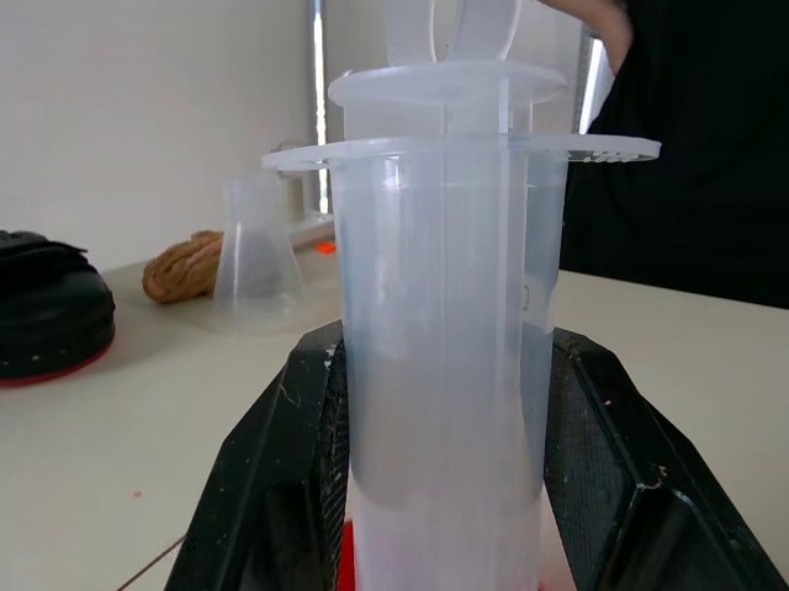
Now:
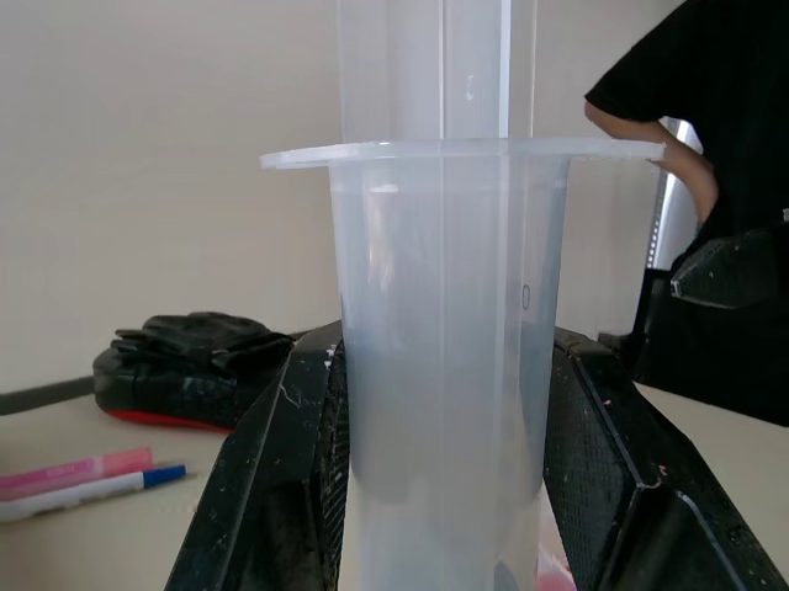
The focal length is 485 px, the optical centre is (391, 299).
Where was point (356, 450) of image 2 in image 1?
on the gripper
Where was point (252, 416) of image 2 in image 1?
on the gripper
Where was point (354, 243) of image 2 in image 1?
moved
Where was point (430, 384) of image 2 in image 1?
moved
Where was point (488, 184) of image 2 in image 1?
moved
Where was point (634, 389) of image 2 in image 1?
on the gripper
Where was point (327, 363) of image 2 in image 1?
on the gripper
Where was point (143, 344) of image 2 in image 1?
out of view
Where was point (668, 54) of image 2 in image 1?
out of view
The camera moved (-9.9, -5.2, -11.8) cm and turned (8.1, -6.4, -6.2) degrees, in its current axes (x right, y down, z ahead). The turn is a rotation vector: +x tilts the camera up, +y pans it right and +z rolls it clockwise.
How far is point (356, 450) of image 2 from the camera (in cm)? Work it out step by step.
Match in image 1: it moves with the camera, so can't triangulate
Depth by eye ≈ 8.6 cm
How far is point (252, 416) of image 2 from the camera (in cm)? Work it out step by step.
Match in image 1: it moves with the camera, so can't triangulate
Depth by eye ≈ 6.7 cm
